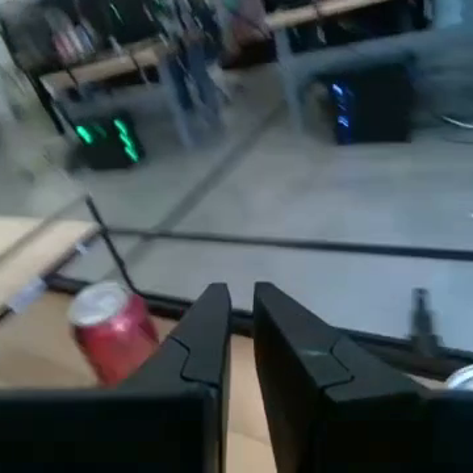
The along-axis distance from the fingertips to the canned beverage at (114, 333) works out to 19.7 cm.
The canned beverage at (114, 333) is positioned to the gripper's left.
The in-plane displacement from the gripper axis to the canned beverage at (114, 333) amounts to 7.8 cm to the left and 13.7 cm down.
